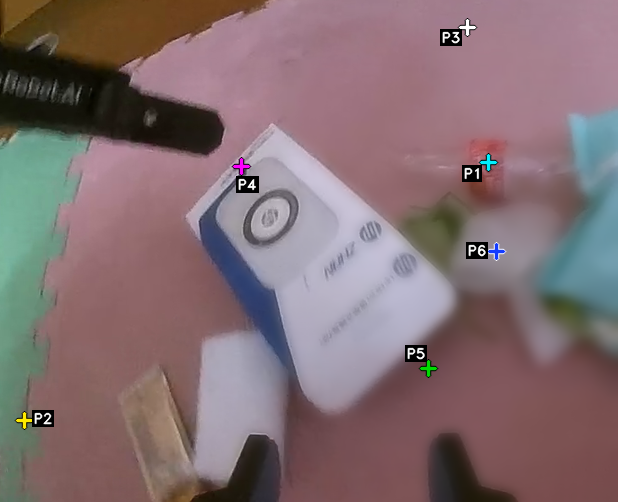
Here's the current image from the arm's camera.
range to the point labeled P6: 8.8 in
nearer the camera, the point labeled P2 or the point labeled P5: the point labeled P5
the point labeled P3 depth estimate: 13.6 in
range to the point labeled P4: 11.4 in
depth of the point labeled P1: 10.1 in
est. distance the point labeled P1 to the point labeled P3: 6.0 in
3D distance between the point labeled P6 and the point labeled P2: 13.0 in
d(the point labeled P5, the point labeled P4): 5.9 in
